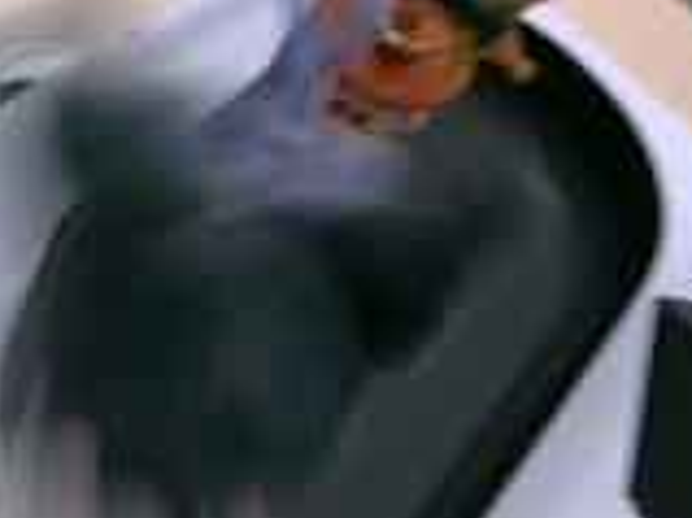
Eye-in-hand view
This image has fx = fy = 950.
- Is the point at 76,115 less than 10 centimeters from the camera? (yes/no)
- no
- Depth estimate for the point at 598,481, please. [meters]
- That's 0.351 meters.
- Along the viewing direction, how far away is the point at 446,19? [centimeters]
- I'd estimate 22.6 centimeters.
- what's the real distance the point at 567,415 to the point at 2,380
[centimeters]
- Looks like 20.5 centimeters.
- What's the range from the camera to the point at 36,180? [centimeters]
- About 31.5 centimeters.
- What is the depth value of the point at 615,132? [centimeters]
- Around 41.7 centimeters.
